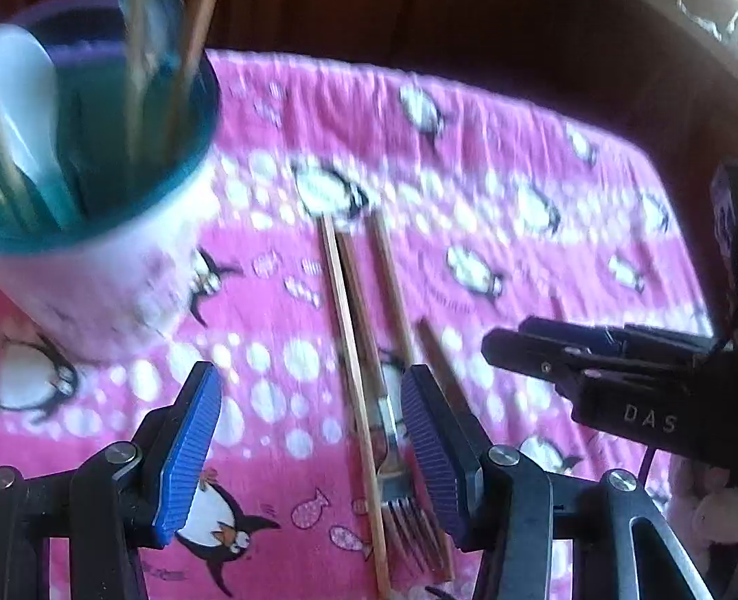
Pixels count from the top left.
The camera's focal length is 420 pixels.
camera to the pink penguin cloth at <522, 265> distance pls
=> 32.0 centimeters.
camera to the white spoon at <20, 93> distance pls
=> 11.9 centimeters.
camera to the silver fork at <401, 485> distance pls
=> 20.3 centimeters.
camera to the surface at <669, 318> distance pls
=> 34.5 centimeters.
camera to the surface at <66, 194> distance pls
=> 15.0 centimeters.
camera to the surface at <583, 533> distance pls
=> 7.1 centimeters.
The surface at <503, 312> — depth?
=> 28.6 centimeters.
